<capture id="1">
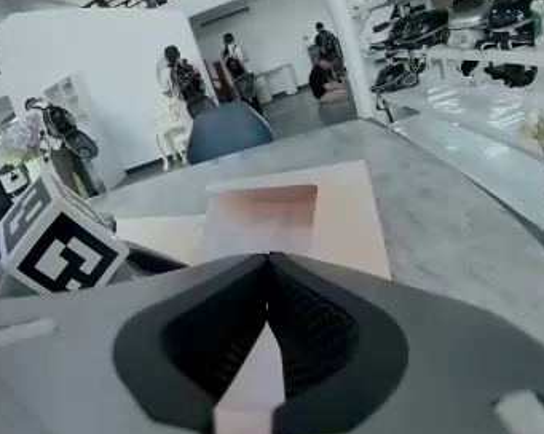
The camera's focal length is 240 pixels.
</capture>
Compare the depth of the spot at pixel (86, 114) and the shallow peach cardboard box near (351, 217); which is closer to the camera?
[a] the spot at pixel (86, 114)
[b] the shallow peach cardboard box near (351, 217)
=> [b] the shallow peach cardboard box near (351, 217)
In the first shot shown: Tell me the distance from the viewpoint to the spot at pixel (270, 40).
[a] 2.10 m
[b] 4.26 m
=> [b] 4.26 m
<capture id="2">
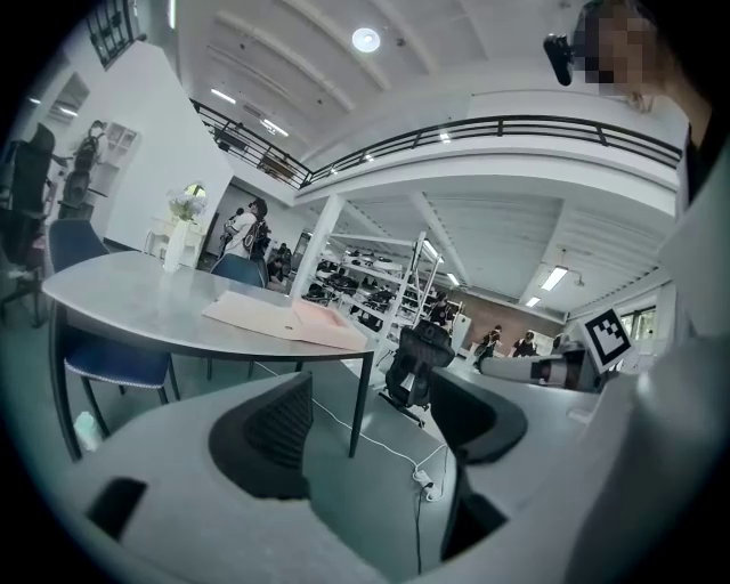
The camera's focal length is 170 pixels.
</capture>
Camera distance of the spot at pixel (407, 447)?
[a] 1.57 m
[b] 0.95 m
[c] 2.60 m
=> [b] 0.95 m
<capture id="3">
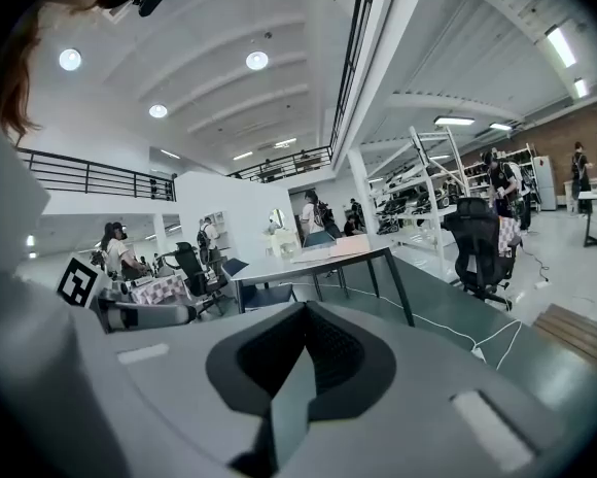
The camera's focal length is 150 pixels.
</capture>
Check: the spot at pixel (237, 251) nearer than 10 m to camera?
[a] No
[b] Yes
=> [b] Yes
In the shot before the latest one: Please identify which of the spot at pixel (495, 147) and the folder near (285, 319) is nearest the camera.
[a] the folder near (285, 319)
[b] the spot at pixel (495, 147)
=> [a] the folder near (285, 319)
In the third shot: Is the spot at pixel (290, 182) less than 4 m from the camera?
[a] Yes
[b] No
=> [b] No
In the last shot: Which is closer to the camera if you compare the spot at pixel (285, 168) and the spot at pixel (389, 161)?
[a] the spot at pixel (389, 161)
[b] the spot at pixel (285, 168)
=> [a] the spot at pixel (389, 161)
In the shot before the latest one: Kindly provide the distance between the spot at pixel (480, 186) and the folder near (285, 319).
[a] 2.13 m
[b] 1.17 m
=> [a] 2.13 m
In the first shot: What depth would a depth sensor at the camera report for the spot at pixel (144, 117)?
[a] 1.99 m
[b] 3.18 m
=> [b] 3.18 m
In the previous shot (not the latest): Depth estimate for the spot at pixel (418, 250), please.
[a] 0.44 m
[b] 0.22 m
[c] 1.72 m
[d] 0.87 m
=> [c] 1.72 m
